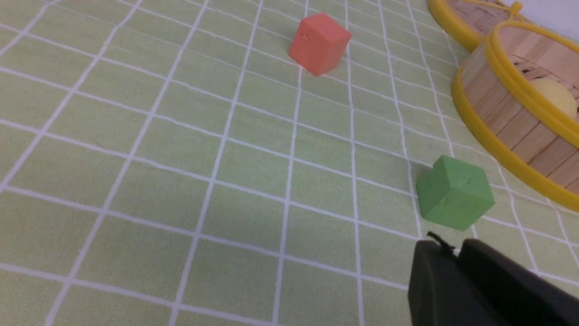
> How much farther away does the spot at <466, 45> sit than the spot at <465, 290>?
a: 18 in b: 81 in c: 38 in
a
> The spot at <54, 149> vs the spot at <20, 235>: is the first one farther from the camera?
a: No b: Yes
b
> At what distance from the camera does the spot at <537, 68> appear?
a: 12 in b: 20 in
b
